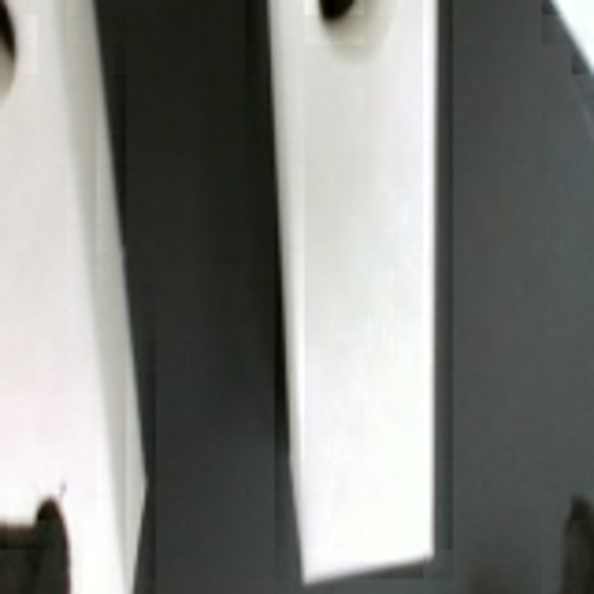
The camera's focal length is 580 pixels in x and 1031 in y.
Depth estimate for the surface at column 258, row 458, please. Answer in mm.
approx. 166 mm
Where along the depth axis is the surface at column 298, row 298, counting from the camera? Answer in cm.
approx. 12.6 cm
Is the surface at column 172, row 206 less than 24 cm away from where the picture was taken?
yes
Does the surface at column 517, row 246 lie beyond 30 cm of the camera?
no
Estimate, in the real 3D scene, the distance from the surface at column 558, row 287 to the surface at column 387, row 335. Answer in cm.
approx. 6.3 cm
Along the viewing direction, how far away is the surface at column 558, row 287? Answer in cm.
approx. 16.4 cm
